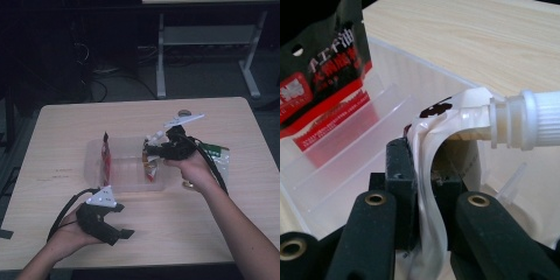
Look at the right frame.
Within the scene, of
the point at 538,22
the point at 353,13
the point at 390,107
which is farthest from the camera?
the point at 538,22

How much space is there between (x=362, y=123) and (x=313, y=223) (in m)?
0.093

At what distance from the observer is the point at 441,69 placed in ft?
0.615

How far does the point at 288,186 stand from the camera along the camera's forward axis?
0.655 feet

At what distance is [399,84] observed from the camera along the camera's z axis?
23.4 cm

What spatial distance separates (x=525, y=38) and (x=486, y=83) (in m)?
0.095

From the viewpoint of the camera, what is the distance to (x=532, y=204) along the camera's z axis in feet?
0.667

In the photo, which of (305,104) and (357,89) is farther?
(357,89)

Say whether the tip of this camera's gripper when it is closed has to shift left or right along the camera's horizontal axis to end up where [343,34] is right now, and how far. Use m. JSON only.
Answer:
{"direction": "left", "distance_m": 0.049}

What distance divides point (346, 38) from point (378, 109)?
69 mm

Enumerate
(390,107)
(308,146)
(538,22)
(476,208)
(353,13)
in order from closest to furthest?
(476,208) → (353,13) → (308,146) → (390,107) → (538,22)

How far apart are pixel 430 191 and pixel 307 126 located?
14.9cm

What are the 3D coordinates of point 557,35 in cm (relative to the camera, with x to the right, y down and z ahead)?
(16.6, -12.8, 33.4)

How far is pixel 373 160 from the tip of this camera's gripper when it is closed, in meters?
0.104

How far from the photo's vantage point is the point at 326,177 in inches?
7.41

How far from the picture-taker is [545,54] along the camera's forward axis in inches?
12.50

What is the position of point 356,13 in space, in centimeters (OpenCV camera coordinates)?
(-4.5, -9.1, 17.6)

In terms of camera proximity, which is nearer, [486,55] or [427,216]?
[427,216]

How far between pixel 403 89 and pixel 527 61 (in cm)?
16.9

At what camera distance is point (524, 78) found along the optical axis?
29.9 centimetres

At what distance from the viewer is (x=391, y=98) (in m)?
0.233

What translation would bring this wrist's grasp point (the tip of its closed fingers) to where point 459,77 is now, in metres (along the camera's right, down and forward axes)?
(0.032, -0.049, 0.066)

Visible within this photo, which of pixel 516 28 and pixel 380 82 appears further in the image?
pixel 516 28

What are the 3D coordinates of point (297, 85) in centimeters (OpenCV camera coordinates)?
(-8.5, -3.8, 16.6)

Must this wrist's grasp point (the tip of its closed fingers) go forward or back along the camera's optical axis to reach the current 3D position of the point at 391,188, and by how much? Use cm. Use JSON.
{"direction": "back", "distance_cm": 3.9}

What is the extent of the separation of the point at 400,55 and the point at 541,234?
17.4 centimetres

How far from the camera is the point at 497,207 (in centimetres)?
6.8
